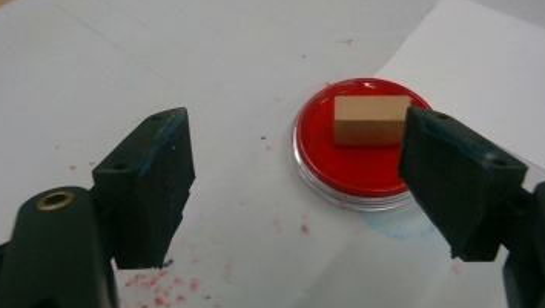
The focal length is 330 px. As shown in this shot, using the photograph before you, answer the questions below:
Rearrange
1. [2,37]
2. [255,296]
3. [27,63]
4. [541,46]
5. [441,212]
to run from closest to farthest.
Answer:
[441,212]
[255,296]
[541,46]
[27,63]
[2,37]

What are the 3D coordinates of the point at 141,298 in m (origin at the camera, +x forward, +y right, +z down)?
(0.159, -0.062, 0.068)

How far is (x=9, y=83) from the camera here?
0.259 m

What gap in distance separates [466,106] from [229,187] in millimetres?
147

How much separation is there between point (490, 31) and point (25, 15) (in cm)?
39.0

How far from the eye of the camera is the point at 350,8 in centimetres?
25.6

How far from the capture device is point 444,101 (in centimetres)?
19.9

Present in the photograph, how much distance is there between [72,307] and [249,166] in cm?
14.3

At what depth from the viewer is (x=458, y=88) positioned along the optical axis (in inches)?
7.98

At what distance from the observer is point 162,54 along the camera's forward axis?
0.256 m

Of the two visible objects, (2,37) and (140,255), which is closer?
(140,255)

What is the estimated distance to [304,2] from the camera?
26.8 centimetres

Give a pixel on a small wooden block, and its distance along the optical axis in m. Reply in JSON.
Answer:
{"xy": [368, 119], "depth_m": 0.157}

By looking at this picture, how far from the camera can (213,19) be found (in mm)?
271

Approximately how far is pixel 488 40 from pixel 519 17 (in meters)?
0.034

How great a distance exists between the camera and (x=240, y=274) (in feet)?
0.523

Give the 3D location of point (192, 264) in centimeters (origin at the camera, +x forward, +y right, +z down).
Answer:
(16.5, -3.9, 5.4)

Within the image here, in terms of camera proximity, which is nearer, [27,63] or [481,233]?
[481,233]
